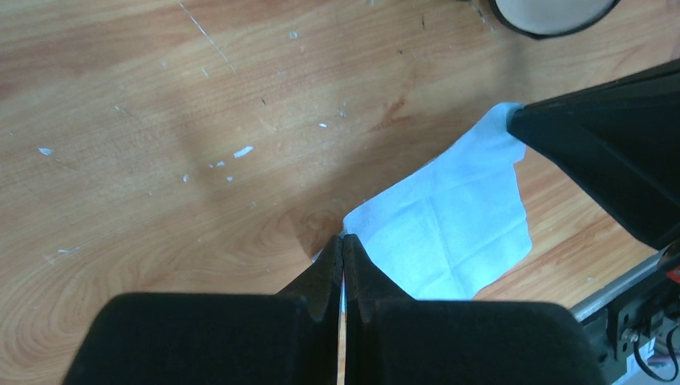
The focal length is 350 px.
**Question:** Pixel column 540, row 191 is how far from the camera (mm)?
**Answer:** 230 mm

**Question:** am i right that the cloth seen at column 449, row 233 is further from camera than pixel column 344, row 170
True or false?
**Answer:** true

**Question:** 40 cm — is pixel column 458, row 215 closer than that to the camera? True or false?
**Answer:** true

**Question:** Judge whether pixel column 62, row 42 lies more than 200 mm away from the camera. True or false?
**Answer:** false

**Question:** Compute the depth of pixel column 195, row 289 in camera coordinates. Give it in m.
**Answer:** 0.161 m

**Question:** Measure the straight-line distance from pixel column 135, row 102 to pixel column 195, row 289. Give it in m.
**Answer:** 0.086 m

